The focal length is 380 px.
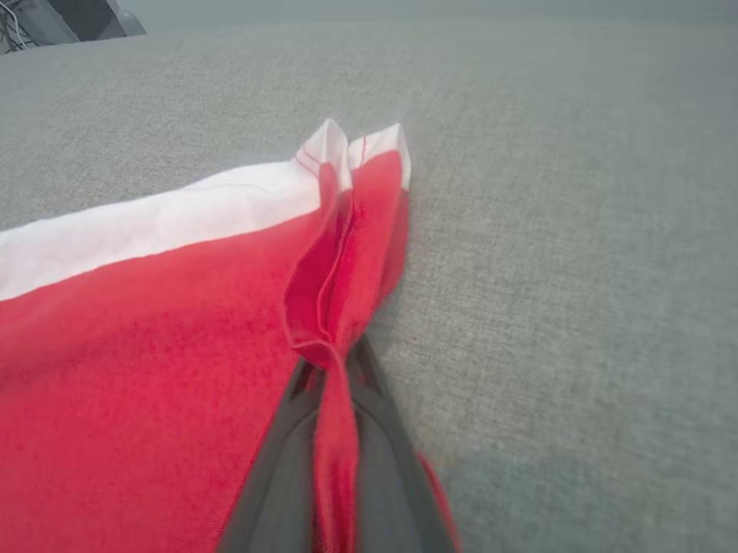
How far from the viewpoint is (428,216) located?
0.400ft

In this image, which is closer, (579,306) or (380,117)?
(579,306)

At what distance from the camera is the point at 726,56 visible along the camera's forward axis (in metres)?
0.139

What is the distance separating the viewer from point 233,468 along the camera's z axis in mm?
88

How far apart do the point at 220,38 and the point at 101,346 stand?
0.716ft

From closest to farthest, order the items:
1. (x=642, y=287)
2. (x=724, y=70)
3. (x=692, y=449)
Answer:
(x=692, y=449) < (x=642, y=287) < (x=724, y=70)

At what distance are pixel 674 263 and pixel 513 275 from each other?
0.037 m

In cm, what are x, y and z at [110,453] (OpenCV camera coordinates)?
(-7.1, 4.9, 9.3)

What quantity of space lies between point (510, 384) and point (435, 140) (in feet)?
0.294

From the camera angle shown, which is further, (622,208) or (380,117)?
(380,117)

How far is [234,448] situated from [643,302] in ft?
0.347

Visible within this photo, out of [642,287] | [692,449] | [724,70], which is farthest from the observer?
[724,70]

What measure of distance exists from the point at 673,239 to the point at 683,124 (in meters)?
0.046

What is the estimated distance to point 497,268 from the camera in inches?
4.22

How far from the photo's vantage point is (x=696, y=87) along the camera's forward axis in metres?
0.132

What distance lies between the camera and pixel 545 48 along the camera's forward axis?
6.30 inches

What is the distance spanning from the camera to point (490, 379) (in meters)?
0.091

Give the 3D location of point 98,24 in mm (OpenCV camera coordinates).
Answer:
(-871, -817, 1177)

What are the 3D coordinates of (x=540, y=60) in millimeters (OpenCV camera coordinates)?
(64, -82, 155)

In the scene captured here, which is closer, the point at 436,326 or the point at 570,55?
the point at 436,326

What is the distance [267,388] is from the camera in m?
0.097

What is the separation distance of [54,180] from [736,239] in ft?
0.877

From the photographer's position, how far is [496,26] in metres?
0.177
